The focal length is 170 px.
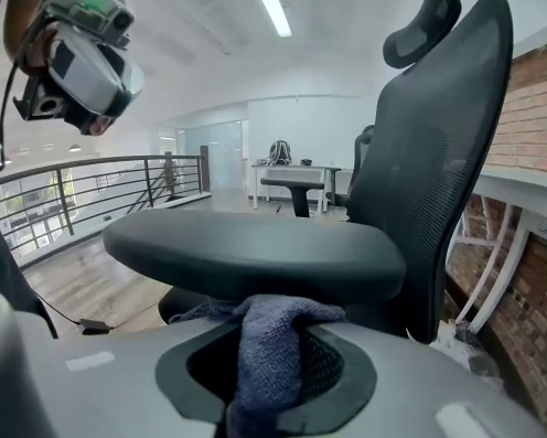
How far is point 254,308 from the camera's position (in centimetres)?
8.4

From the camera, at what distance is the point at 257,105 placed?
3065 mm

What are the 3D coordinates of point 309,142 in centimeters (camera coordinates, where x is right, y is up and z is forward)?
(67.0, 143.2, 296.0)

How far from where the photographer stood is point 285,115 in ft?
9.72

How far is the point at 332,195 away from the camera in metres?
1.58

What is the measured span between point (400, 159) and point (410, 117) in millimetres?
98

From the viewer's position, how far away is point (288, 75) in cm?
270.7

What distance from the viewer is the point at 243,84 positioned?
299.8 centimetres

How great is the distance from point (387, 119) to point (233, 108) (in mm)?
3850

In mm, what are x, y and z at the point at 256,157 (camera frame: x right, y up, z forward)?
(-352, 1290, 3360)

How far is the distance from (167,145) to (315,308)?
5456 millimetres

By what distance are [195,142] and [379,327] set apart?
4.90 m

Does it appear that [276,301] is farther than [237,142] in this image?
No

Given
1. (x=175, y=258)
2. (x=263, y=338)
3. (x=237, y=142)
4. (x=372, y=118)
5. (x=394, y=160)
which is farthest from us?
(x=237, y=142)

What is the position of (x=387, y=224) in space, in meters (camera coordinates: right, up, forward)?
(0.227, -0.009, 0.294)

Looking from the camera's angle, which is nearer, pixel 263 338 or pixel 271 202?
pixel 263 338

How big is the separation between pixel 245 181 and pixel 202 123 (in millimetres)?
1907

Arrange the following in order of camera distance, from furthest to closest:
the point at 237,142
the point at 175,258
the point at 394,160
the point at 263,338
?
the point at 237,142 > the point at 394,160 > the point at 175,258 > the point at 263,338

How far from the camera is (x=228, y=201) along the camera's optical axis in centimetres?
351.0

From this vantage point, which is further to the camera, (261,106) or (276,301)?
(261,106)

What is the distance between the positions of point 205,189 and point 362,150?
3865 millimetres

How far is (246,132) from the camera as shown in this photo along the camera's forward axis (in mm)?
3578

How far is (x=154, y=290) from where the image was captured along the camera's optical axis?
0.83 metres
